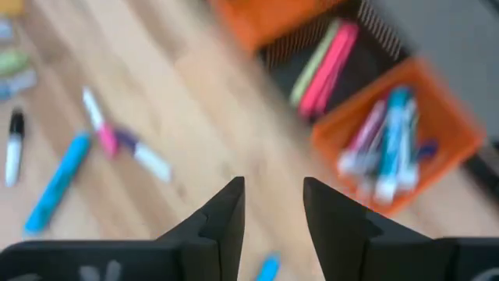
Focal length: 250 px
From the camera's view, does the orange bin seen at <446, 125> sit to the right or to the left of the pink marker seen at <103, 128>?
right
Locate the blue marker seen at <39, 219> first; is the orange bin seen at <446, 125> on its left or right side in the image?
right
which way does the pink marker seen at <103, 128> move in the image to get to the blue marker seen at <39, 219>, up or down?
down
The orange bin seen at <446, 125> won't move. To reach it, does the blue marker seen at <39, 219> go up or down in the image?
up
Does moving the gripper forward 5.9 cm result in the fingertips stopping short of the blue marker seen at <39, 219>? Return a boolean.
true
